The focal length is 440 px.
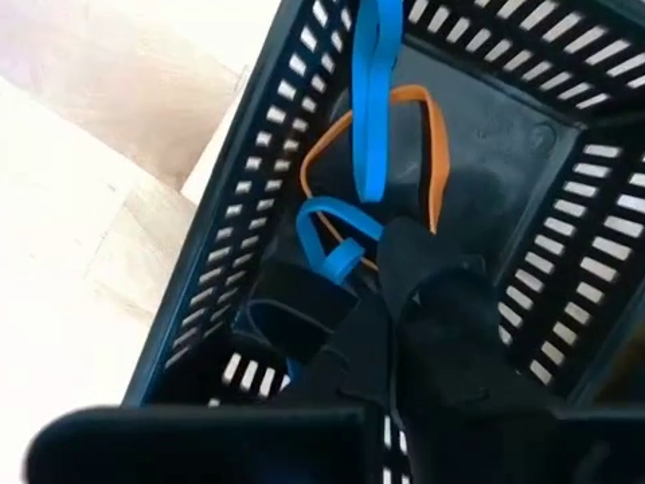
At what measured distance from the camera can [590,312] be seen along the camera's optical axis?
11.8 centimetres

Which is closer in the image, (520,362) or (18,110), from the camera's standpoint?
(520,362)

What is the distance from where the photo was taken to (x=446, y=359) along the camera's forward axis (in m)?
0.071

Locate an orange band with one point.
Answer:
(440, 159)

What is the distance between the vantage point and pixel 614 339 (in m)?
0.111

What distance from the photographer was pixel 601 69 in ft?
0.376

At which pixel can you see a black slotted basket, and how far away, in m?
[594,175], 0.134 m

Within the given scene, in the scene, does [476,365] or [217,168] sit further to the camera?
[217,168]

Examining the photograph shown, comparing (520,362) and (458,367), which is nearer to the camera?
(458,367)

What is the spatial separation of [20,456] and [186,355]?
117 mm

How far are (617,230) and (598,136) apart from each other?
0.037 metres

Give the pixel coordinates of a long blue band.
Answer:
(374, 93)

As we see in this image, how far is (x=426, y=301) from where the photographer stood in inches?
3.64

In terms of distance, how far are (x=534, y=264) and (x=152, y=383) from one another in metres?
0.125

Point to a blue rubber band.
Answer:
[329,241]

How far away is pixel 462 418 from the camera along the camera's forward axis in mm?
60

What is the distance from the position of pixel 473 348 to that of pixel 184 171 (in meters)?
0.122

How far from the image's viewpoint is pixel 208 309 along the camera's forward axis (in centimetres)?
13.5

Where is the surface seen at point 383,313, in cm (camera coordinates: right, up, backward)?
(1.3, -1.5, -9.2)

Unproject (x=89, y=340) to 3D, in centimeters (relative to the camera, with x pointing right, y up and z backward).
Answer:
(-9.1, -3.9, -17.6)

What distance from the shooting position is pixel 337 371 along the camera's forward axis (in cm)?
6.7
